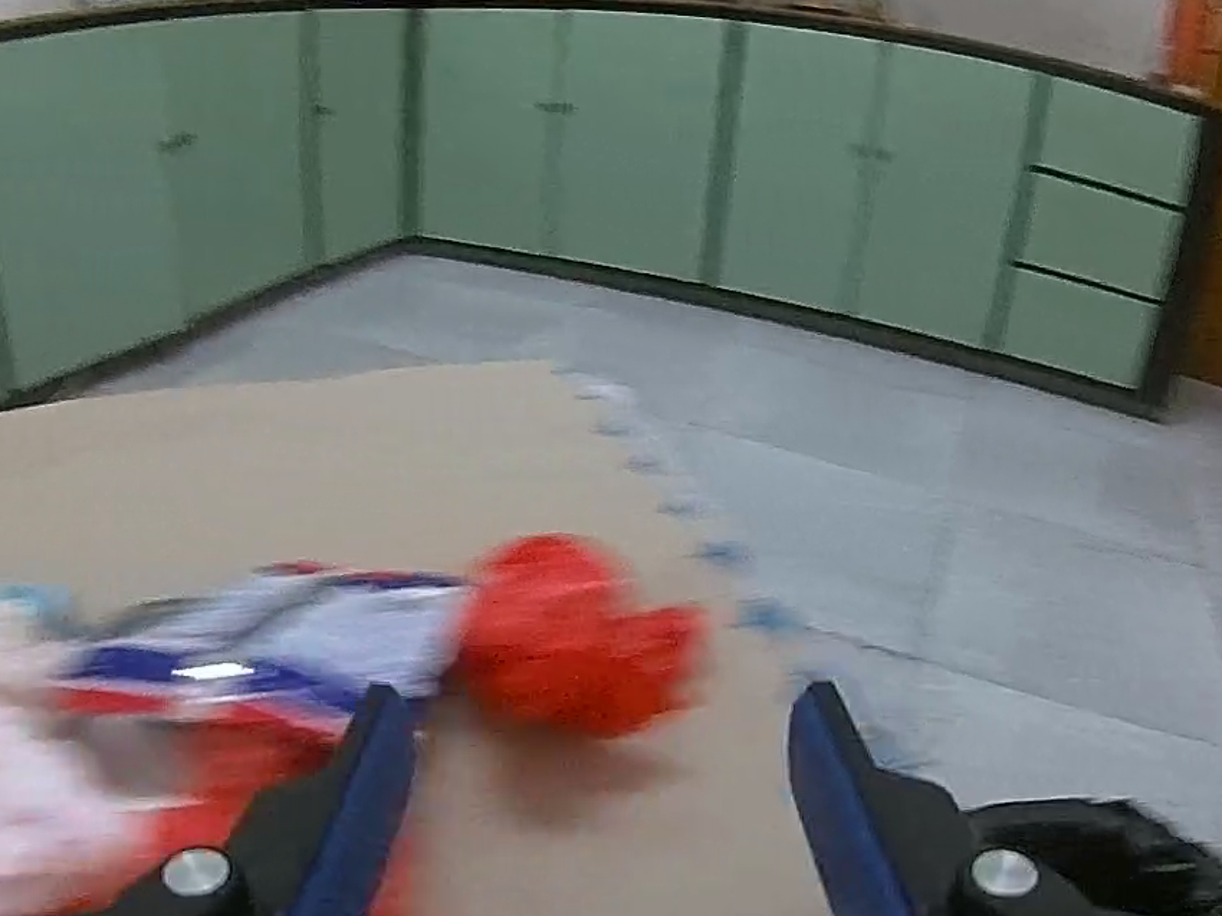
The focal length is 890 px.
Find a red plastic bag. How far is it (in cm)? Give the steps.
Location: (561, 649)
Opposite edges: (468, 611), (701, 662)
Size in pixels = √((701 - 468)² + (662 - 611)²) = 239 px
Real size ≈ 6.4 cm
Depth = focal length × real size / size in pixels = 890 × 6.4 / 239 = 23.8 cm
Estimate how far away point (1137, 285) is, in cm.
173.1
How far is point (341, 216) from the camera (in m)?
2.222
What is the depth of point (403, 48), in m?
2.226
